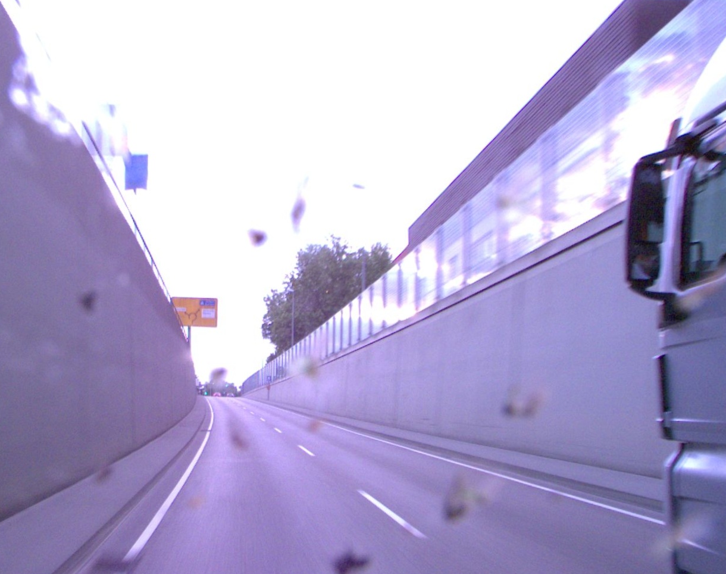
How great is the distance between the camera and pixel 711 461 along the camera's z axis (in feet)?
9.94

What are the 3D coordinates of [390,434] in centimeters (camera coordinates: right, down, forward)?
(96, 560, 2236)

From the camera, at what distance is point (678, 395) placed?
332 centimetres

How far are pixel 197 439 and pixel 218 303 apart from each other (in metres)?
24.3

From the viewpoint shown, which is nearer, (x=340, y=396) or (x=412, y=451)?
(x=412, y=451)

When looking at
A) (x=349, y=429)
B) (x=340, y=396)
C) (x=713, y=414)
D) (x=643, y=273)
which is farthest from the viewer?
(x=340, y=396)

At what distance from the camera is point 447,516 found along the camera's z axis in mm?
7636

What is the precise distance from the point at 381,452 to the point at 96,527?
1207 cm

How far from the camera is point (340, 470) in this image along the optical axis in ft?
40.6

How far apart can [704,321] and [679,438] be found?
60cm

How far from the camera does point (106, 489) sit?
25.3 ft

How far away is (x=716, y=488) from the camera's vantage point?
3.02m

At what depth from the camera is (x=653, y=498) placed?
340 cm

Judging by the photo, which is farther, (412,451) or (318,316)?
(318,316)

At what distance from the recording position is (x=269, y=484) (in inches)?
390

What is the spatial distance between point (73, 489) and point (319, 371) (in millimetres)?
36533

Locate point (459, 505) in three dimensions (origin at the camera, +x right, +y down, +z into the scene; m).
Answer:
(1.36, 3.15, 8.51)

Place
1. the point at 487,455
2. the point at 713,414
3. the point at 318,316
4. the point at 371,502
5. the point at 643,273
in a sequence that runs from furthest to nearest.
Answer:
the point at 318,316 → the point at 487,455 → the point at 371,502 → the point at 643,273 → the point at 713,414

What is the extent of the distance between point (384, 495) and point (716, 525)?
6825mm

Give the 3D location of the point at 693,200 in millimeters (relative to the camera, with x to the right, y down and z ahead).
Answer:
(1561, -375, 3374)

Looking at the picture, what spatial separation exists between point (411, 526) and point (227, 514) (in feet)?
7.85

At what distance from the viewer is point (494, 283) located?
1749cm

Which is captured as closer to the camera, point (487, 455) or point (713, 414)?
point (713, 414)
